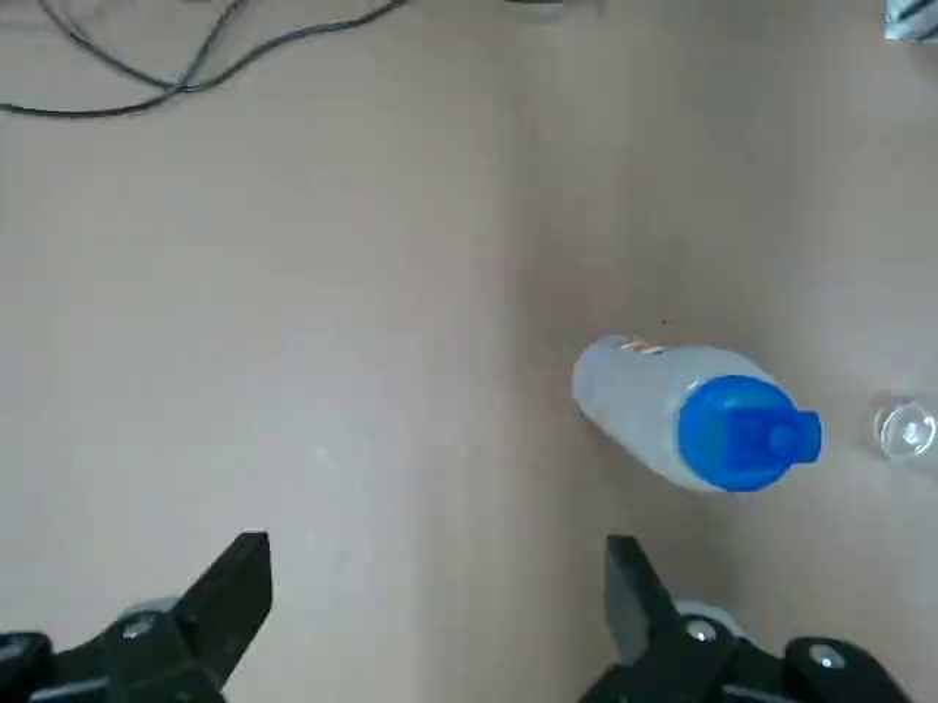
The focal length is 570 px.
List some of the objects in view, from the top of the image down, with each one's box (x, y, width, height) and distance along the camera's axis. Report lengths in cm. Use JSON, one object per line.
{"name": "white bottle blue cap", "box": [677, 375, 145, 117], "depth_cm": 29.5}
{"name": "clear glass object", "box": [874, 397, 64, 64], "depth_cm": 55.4}

